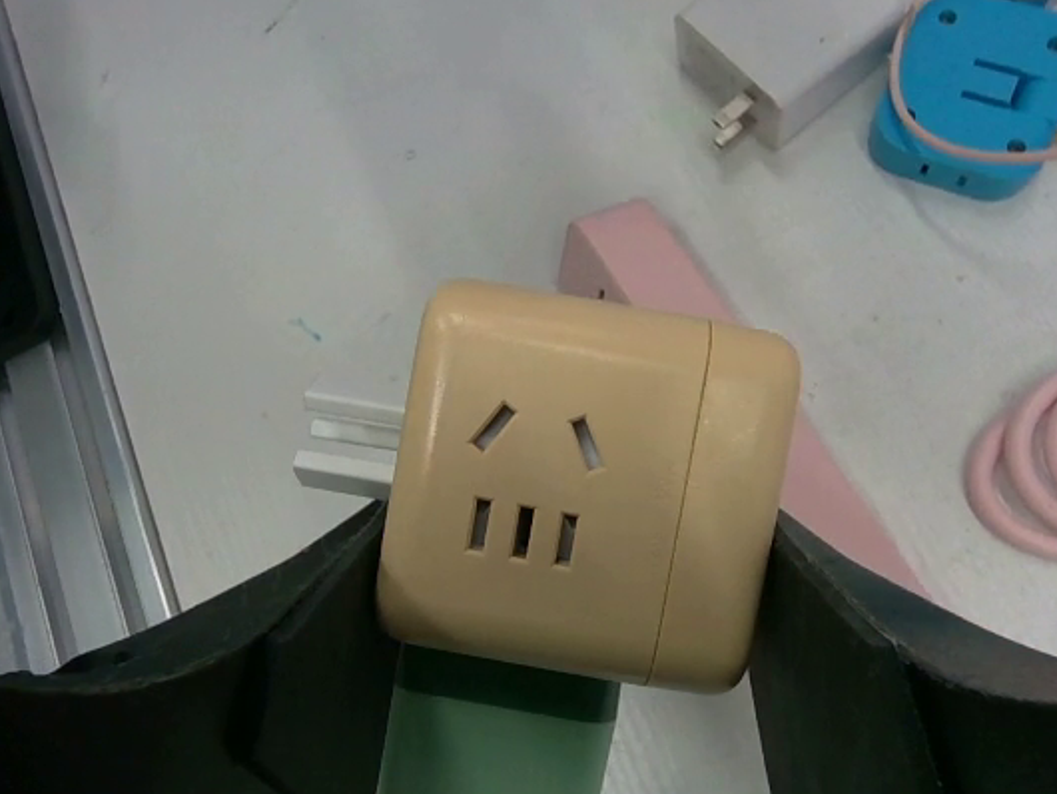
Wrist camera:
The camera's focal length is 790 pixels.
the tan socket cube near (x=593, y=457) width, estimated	5.4 centimetres
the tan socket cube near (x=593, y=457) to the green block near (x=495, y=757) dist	5.6 centimetres
